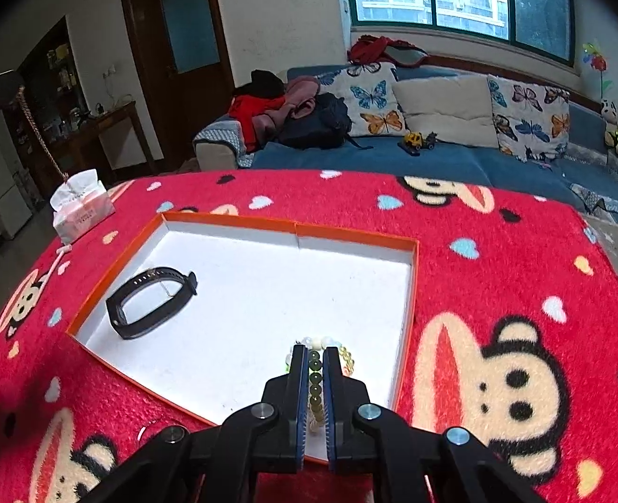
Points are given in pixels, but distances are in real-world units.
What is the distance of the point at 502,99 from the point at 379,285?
165.8cm

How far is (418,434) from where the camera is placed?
0.218 feet

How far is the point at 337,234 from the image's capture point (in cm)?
26.8

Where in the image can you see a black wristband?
(150, 300)

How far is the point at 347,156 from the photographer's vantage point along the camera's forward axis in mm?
1245

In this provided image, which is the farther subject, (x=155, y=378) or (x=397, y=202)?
(x=397, y=202)

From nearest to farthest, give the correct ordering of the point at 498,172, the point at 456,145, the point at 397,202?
1. the point at 397,202
2. the point at 498,172
3. the point at 456,145

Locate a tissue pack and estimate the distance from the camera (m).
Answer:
(83, 208), 0.386 m

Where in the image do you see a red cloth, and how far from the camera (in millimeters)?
[500,243], 267 millimeters

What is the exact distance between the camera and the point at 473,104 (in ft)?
4.240

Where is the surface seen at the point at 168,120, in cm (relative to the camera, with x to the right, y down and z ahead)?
(-125.3, -120.2, 219.1)

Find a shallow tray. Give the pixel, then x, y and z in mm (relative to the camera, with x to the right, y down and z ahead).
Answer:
[359, 238], at (46, -13, 263)

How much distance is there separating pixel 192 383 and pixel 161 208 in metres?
0.311

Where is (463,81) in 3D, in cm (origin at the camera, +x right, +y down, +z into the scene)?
(85.7, -98.1, 125.6)

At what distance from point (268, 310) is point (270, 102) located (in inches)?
54.02

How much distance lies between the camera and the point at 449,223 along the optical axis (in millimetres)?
301

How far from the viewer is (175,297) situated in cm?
24.0

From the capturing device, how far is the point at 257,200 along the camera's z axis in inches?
15.01

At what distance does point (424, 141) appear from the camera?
126.2 cm

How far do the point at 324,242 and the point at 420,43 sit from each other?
2350mm
